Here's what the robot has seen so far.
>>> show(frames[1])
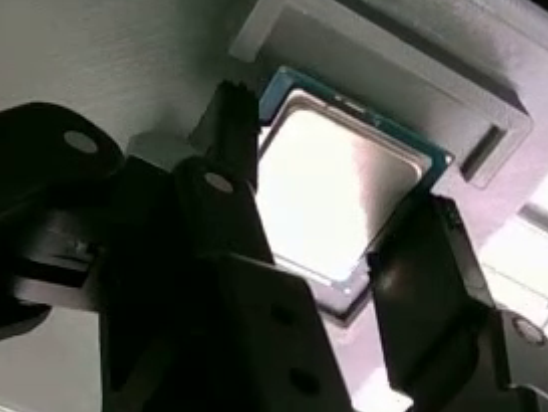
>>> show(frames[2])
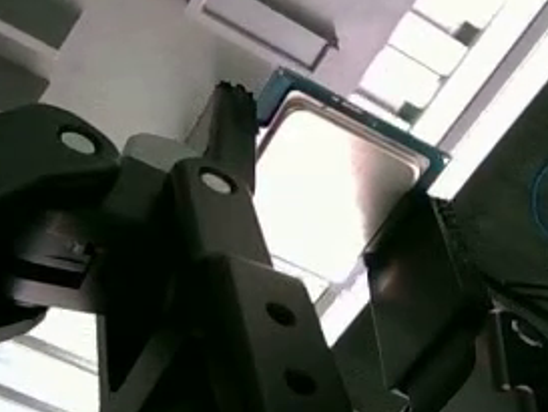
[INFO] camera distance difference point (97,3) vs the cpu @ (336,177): 6.0 in.
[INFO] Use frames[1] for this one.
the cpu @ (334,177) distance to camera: 5.9 in.
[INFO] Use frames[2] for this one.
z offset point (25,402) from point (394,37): 4.1 in.
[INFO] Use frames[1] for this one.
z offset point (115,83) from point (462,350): 1.3 in.
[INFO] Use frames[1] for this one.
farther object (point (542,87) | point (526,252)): Point (526,252).
